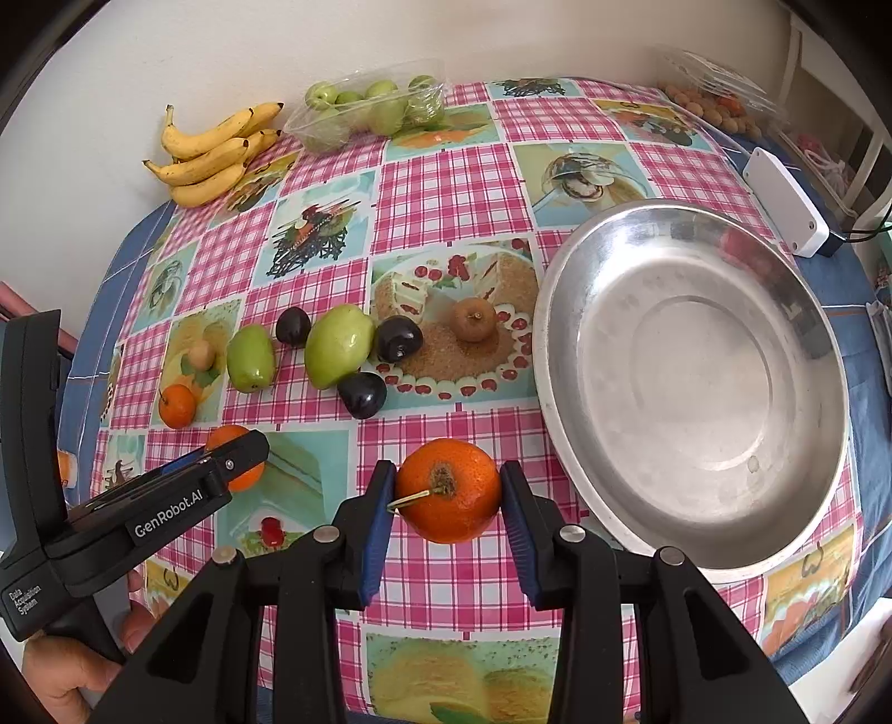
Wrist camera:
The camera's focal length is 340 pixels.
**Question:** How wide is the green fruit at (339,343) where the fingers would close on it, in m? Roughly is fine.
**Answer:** 0.05 meters

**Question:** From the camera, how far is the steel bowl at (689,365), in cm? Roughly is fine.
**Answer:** 17 centimeters

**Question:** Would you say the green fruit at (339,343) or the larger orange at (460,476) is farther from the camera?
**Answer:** the green fruit

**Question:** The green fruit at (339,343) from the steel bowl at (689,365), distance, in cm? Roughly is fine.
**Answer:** 20 centimeters

